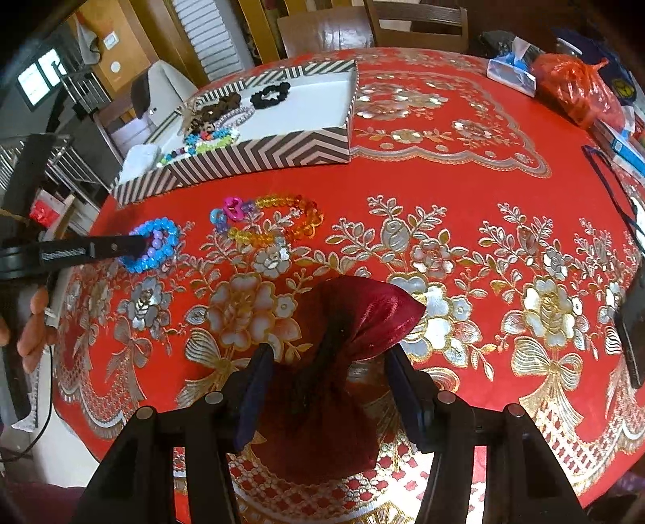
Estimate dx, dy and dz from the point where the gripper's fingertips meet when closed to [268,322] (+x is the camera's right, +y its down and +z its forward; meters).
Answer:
(-0.035, -0.015, 0.016)

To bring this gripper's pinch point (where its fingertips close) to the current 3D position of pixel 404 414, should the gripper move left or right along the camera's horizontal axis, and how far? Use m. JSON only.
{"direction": "right", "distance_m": 0.028}

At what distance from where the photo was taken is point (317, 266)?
0.507 ft

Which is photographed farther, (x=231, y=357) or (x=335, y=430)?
(x=231, y=357)

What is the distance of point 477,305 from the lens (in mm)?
126

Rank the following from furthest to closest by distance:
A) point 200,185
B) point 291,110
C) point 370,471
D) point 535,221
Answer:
1. point 291,110
2. point 200,185
3. point 535,221
4. point 370,471

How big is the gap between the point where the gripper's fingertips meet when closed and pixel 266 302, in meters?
0.050

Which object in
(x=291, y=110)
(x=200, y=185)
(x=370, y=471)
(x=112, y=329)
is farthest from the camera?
(x=291, y=110)

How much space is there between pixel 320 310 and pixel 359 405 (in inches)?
2.25

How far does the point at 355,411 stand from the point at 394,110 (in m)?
0.291

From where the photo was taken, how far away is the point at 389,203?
166 mm

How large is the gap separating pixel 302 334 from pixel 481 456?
126 mm

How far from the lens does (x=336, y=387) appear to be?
110 mm

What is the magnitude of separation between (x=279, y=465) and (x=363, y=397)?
6.1cm

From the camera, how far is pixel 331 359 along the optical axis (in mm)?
110

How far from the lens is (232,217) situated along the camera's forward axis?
180 millimetres

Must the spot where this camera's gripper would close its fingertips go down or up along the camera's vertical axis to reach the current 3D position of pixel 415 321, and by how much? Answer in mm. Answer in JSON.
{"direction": "up", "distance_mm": 20}

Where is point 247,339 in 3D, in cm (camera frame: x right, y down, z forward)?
(-4.7, 3.2, 14.3)

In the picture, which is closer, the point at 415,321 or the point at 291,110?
the point at 415,321

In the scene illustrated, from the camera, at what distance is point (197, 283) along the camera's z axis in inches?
6.62

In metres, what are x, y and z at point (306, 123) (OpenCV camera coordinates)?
(-0.021, -0.177, 0.230)

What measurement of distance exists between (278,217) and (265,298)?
2.56 inches

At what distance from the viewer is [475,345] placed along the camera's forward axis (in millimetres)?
117

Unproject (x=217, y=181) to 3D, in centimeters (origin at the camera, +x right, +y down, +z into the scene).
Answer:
(-10.7, -10.4, 21.6)

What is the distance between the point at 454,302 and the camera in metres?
0.129

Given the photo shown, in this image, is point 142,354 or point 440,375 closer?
point 440,375

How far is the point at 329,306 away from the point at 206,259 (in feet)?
0.366
